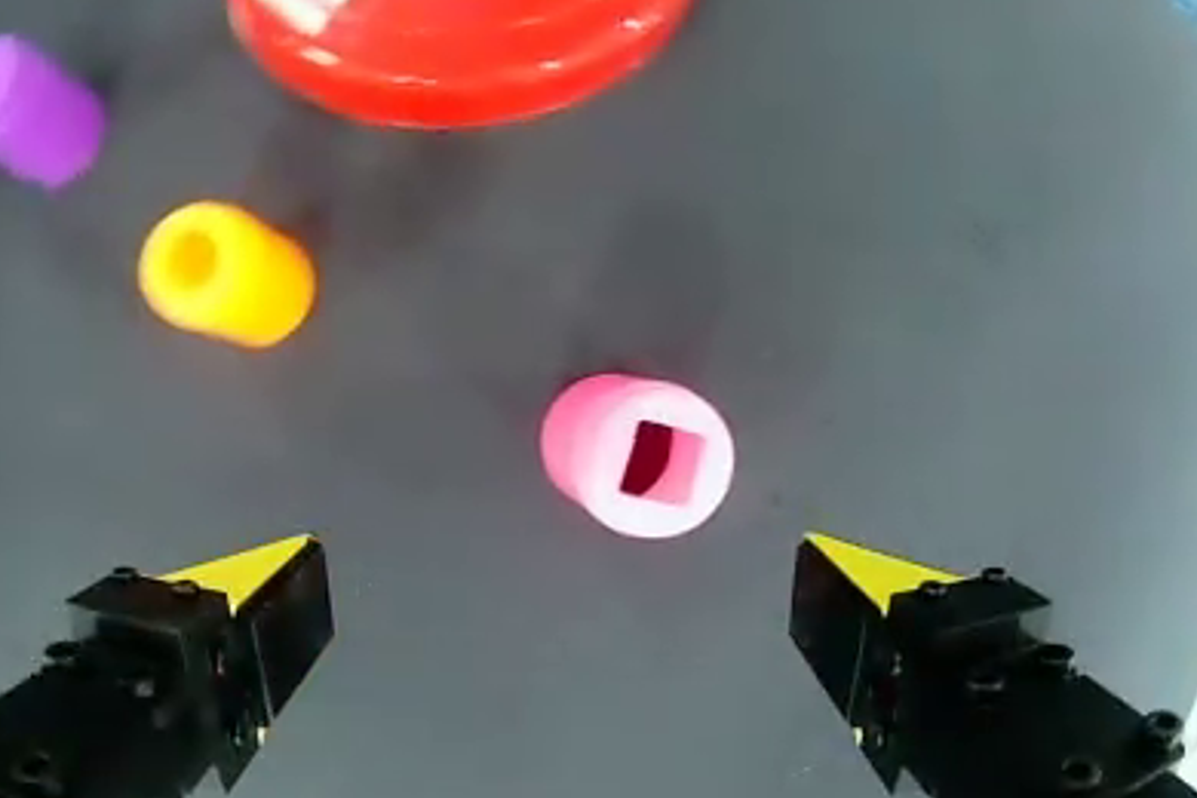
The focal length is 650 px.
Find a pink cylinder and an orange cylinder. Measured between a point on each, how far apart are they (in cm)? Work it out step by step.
Pink cylinder: pixel (596, 446), depth ≈ 13.6 cm
Orange cylinder: pixel (228, 277), depth ≈ 12.8 cm
Offset across the image ≈ 8.9 cm
Depth offset = 13.6 − 12.8 = 0.8 cm
Distance = √(offset across the image² + depth offset²) = √(8.9² + 0.8²) = 8.9 cm
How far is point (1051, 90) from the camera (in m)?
0.238
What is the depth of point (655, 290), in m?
0.197
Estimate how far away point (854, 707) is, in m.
0.082
